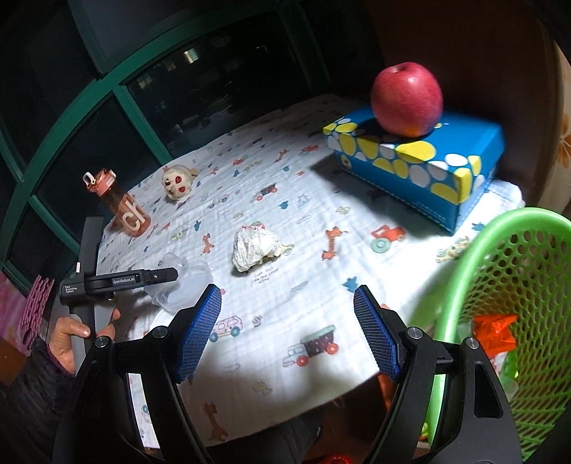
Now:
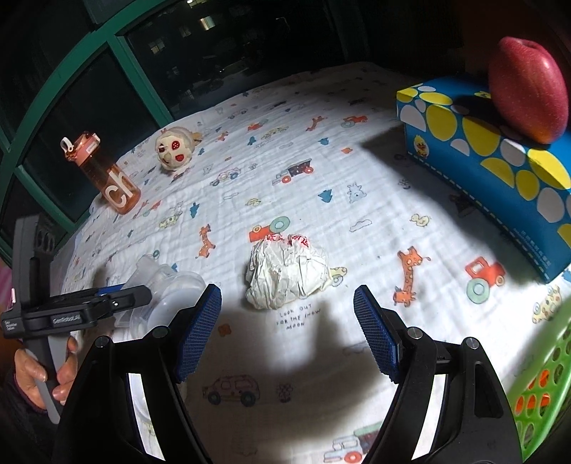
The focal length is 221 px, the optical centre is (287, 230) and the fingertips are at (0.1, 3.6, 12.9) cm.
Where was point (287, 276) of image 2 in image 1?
[253, 244]
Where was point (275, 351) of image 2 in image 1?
[251, 297]
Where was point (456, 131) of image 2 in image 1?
[356, 148]
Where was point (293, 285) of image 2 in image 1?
[256, 248]
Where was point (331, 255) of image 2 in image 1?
[285, 238]
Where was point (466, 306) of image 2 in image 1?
[371, 255]
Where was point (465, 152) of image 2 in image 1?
[363, 159]
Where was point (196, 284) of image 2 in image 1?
[202, 270]
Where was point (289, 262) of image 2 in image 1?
[254, 236]
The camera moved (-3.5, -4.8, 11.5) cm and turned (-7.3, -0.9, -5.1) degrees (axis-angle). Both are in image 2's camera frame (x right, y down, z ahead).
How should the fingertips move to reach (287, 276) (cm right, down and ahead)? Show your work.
Match in image 1: (253, 244)
Lens distortion: small
With the camera's turn undone = (253, 244) rotated by (7.3, 0.9, 5.1) degrees = (257, 213)
Disparity in y = 213 - 276 = -63 px
Pixels from centre = 213 - 230 = -17 px
Depth = (focal length * move down - pixels from centre * move ahead) / disparity = (221 * (-4.8) - (-17) * 11.5) / (-63) = (-1060.8 - (-195.5)) / (-63) = -865.3 / (-63) = 13.7 cm
Right of the camera = (x - centre x) * depth / focal length = (287 - 287) * 13.7 / 221 = 0.0 cm
Down from the camera = (y - centre y) * depth / focal length = (276 - 230) * 13.7 / 221 = 2.9 cm
Offset = (right, down, depth) - fingertips = (0.0, 2.9, 13.7) - (0.1, 3.6, 12.9) = (-0.1, -0.7, 0.8) cm
Would the fingertips close on that exact spot? maybe
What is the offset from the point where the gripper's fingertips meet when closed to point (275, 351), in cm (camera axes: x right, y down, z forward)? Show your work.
Match in image 1: (251, 297)
Lens distortion: too large to triangulate
Estimated depth ≈ 15.0 cm
Right of the camera ≈ -0.9 cm
Down from the camera ≈ 9.2 cm
Offset = (right, down, depth) - fingertips = (-0.9, 9.2, 15.0) - (0.1, 3.6, 12.9) = (-1.0, 5.6, 2.1) cm
Would the fingertips close on that exact spot? no
